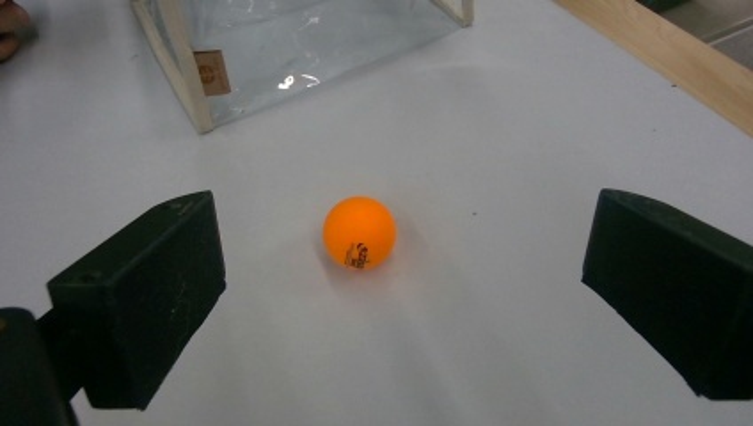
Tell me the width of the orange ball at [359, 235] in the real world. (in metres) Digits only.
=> 0.038
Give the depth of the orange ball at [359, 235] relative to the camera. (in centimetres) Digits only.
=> 19.6
